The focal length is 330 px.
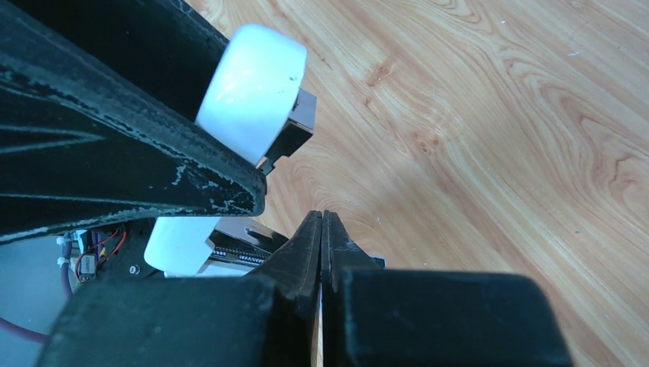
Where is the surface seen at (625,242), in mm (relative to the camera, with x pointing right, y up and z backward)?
(210, -42, -224)

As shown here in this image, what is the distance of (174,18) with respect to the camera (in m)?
0.077

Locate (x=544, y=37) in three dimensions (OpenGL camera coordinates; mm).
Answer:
(192, 124, -279)

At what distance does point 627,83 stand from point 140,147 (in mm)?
333

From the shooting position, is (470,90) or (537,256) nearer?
(537,256)

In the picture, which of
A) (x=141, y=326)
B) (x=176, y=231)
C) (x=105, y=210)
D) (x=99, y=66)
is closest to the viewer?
(x=141, y=326)

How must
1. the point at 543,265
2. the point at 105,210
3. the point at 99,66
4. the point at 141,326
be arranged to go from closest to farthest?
the point at 141,326, the point at 99,66, the point at 105,210, the point at 543,265

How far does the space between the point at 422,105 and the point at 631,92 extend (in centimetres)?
15.1

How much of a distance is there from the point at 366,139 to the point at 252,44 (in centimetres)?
25.1

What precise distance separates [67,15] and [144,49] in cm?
1.7

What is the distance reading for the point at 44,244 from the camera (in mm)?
437

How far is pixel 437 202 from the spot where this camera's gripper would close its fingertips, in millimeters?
163

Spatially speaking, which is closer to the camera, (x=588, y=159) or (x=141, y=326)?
(x=141, y=326)

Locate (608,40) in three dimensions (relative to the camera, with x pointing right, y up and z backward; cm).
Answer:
(23.0, 11.4, -26.1)

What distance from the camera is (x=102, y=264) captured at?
1.262 ft

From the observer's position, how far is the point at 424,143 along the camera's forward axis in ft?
0.959

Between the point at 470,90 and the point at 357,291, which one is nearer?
the point at 357,291

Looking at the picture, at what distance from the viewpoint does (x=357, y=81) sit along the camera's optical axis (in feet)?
1.095

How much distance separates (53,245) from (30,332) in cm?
20.4

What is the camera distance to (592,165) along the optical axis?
24.2 centimetres

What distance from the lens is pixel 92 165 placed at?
6.8 cm

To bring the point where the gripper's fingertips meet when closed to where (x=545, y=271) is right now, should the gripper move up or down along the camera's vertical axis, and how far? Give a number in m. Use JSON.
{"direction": "down", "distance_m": 0.047}

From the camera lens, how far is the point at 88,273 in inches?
15.00

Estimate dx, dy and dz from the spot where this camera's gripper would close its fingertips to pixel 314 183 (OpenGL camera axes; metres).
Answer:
(-0.001, 0.017, -0.172)

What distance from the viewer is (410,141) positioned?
29.7cm

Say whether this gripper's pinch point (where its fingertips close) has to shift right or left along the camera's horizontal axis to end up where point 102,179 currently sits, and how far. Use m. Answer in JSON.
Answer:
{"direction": "left", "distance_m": 0.042}

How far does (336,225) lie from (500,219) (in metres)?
0.190
